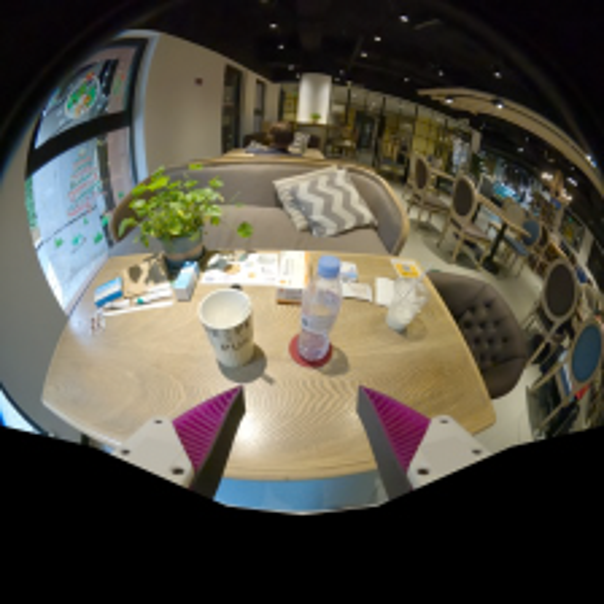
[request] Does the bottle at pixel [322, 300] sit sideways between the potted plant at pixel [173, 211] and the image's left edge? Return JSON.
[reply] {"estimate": "no"}
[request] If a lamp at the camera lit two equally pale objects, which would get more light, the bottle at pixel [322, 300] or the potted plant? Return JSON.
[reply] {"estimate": "the bottle"}
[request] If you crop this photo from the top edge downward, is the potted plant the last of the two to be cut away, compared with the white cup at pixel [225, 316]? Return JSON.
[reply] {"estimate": "no"}
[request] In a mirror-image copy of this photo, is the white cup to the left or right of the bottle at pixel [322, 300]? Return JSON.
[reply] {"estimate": "right"}
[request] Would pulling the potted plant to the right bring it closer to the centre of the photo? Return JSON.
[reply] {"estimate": "yes"}
